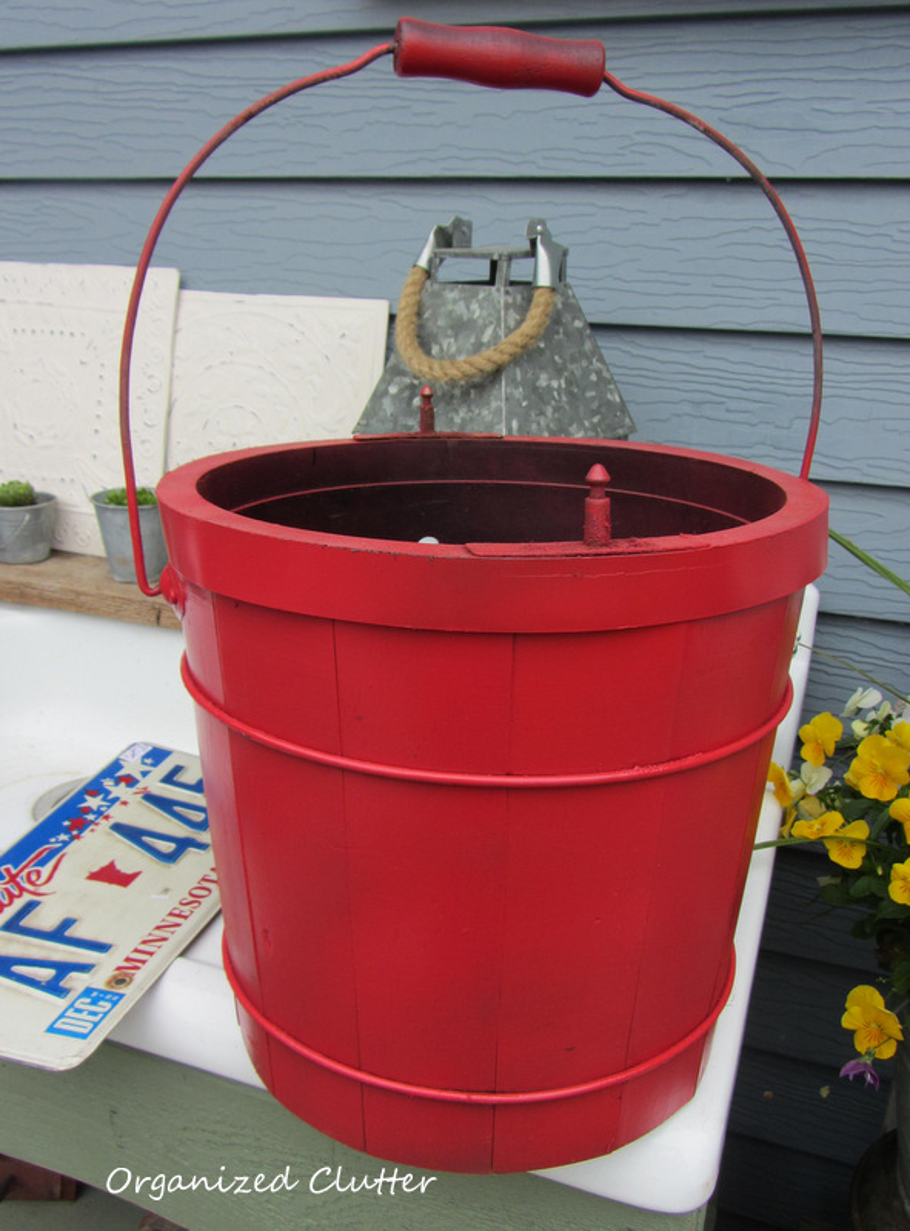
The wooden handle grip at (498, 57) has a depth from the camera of 48.8 cm.
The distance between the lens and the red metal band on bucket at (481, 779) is 40.0 cm.
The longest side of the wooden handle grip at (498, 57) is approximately 9.6 cm.
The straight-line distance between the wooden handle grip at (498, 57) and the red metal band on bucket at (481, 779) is 32.8 cm.
